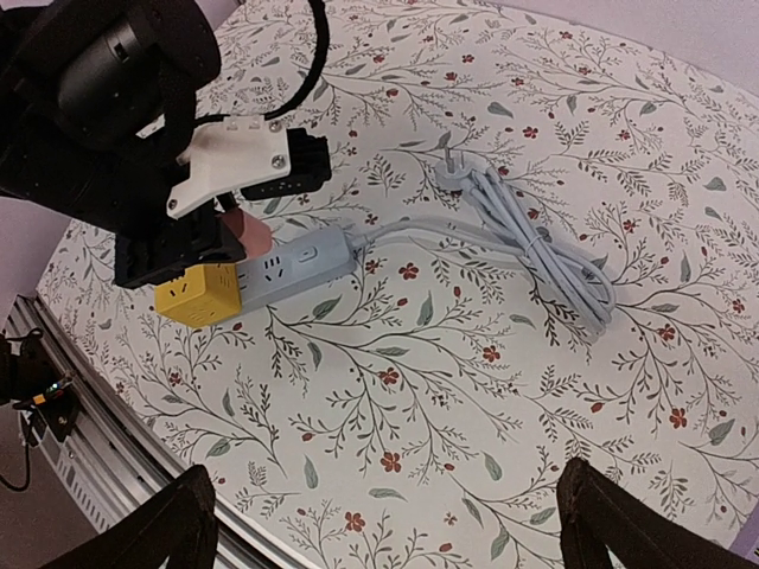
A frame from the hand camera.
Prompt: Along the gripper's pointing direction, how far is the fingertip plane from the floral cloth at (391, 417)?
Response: 18.7 cm in the pointing direction.

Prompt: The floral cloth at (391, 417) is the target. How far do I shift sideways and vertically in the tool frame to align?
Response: The gripper should go 0.9 cm to the right and 15.3 cm down.

